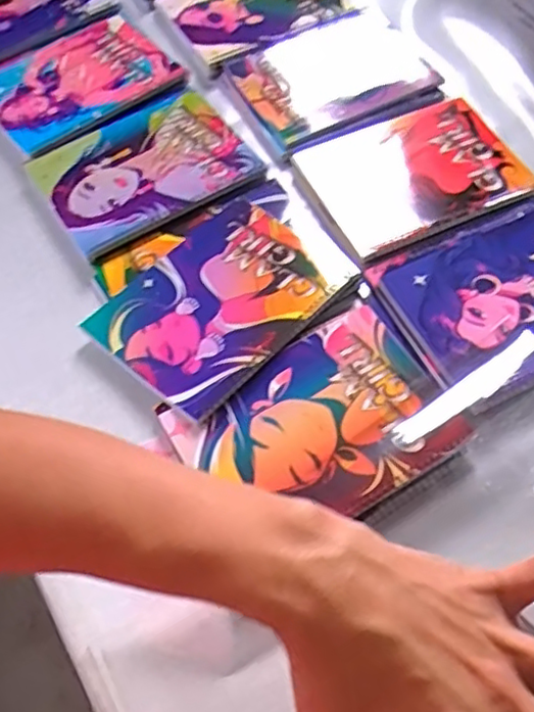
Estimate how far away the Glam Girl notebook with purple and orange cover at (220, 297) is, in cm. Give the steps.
Edge pixels: (136, 377), (307, 222)
Physical size ≈ 20.0 cm
Size in the image = √((307 − 136)² + (377 − 222)²) = 231 px
Focal length ≈ 660 px
Distance from the camera = focal length × physical size / size in the image = 660 × 20.0 / 231 = 57.1 cm
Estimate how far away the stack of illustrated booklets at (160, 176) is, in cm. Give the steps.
Edge pixels: (54, 214), (230, 126)
Physical size ≈ 19.4 cm
Size in the image = √((230 − 54)² + (214 − 126)²) = 197 px
Distance from the camera = focal length × physical size / size in the image = 660 × 19.4 / 197 = 65.0 cm
